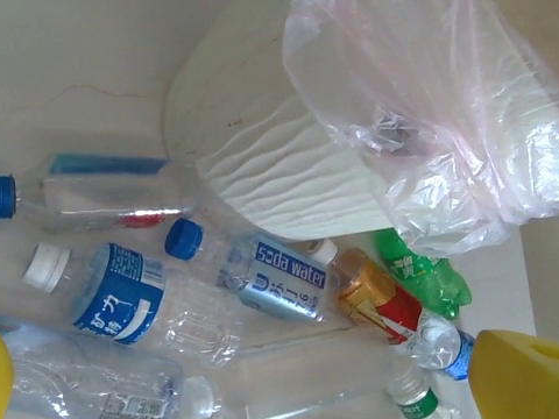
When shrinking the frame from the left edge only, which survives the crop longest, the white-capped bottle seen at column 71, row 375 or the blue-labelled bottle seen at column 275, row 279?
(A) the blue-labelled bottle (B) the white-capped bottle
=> A
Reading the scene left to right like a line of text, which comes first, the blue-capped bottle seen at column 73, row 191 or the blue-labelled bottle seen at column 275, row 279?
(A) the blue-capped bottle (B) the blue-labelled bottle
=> A
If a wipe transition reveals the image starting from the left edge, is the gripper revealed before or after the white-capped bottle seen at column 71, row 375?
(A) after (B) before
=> A
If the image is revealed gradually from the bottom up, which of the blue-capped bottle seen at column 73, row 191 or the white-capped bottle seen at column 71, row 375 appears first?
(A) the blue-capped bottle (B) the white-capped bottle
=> B
